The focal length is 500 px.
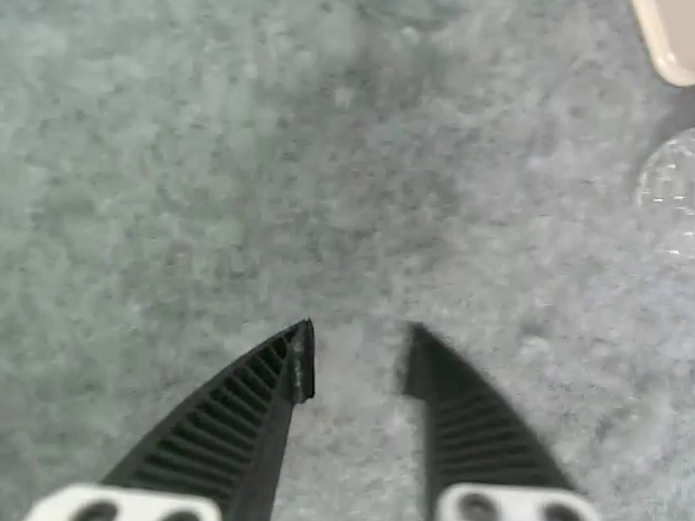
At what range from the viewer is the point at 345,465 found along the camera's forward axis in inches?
7.13

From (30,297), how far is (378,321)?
0.11 meters

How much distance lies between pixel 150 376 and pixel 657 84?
23.0 cm

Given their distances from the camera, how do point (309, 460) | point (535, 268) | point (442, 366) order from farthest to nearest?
1. point (535, 268)
2. point (309, 460)
3. point (442, 366)

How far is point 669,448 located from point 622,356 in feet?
0.17

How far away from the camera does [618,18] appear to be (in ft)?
0.68

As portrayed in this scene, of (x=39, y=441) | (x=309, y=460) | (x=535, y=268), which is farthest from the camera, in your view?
(x=535, y=268)

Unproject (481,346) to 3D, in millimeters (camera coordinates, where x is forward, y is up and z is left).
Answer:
(195, -33, -52)

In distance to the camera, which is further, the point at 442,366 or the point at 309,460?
the point at 309,460

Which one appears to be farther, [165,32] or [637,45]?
[637,45]

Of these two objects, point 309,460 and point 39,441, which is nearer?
point 39,441

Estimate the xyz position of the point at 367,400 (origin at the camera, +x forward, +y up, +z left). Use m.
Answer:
(0.182, -0.051, -0.007)

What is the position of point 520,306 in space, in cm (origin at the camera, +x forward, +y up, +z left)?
(19.8, -1.8, -6.9)

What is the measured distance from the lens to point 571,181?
20.3 centimetres

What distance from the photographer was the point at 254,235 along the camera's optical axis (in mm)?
170

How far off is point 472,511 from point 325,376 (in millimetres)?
108

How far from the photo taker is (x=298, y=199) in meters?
0.17

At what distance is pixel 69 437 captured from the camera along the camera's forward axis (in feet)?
0.52

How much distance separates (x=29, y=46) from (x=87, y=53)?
0.02 m

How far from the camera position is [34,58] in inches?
5.98

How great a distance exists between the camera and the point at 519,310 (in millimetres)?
198

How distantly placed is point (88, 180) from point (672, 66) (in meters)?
0.23

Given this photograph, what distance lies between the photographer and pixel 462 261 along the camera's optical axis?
0.627 feet
